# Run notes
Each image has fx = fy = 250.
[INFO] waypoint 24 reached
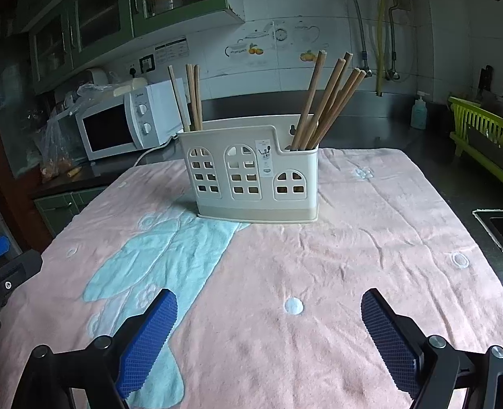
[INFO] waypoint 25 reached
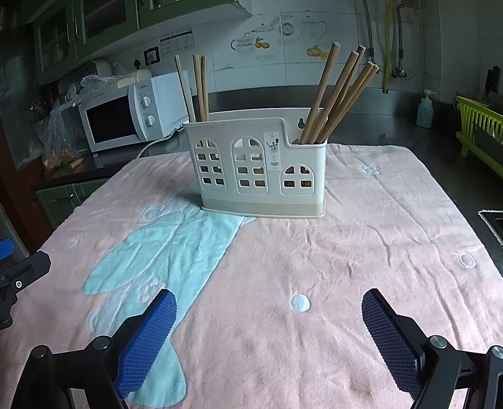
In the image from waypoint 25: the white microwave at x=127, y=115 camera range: 0.844 m.
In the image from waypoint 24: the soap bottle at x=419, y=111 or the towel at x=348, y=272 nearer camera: The towel.
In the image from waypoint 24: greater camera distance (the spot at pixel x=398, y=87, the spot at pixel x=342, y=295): The spot at pixel x=398, y=87.
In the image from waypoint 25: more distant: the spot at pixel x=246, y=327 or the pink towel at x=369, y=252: The pink towel at x=369, y=252.
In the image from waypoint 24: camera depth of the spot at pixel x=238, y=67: 1.019 m.
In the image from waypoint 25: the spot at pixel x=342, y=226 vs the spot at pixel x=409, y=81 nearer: The spot at pixel x=342, y=226.
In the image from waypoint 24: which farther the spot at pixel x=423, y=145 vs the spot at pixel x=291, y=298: The spot at pixel x=423, y=145.
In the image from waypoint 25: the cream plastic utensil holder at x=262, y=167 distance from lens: 0.323 m.
